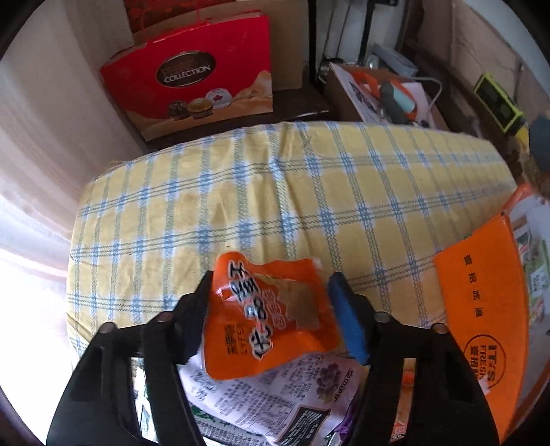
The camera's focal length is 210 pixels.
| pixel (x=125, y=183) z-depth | 16.7 cm |
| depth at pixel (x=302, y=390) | 8.2 cm |
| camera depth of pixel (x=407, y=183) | 15.3 cm |
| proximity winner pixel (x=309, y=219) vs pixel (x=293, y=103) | pixel (x=309, y=219) |
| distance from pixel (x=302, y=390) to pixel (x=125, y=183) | 21.7 cm |
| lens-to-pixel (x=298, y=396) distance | 8.0 cm |
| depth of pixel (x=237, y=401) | 7.6 cm |
